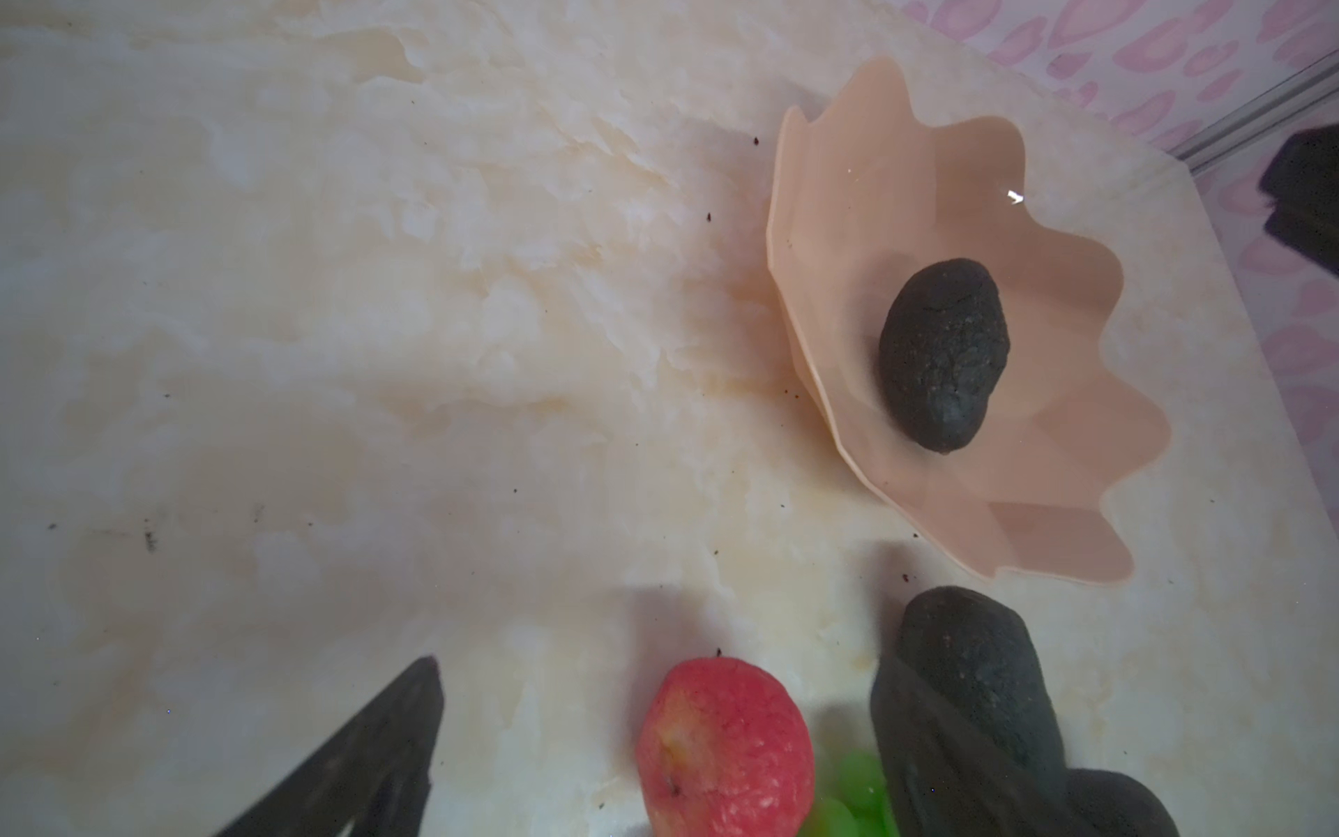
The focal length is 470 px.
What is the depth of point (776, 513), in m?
0.224
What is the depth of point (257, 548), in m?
0.150
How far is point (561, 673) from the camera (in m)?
0.173
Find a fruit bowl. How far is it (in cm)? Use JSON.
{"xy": [895, 196], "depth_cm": 27.9}
